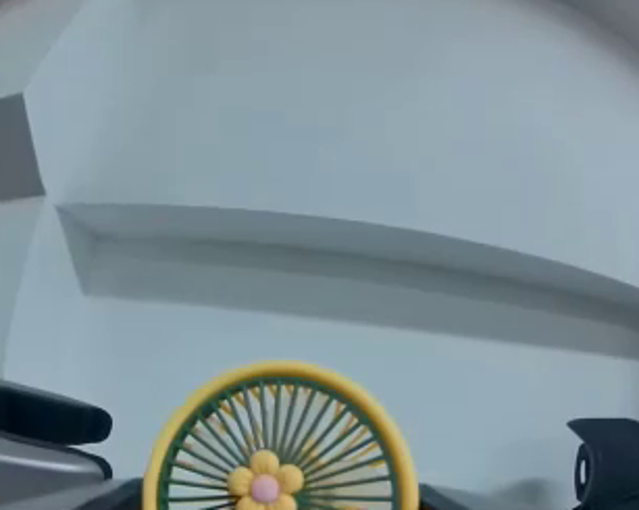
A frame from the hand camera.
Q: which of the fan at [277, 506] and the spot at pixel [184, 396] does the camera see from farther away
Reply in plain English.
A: I'd go with the spot at pixel [184, 396].
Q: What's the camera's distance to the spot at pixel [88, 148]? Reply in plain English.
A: About 582 mm from the camera.
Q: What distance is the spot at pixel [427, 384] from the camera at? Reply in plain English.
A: Roughly 626 mm.
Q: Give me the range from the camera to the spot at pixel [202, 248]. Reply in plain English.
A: About 682 mm from the camera.
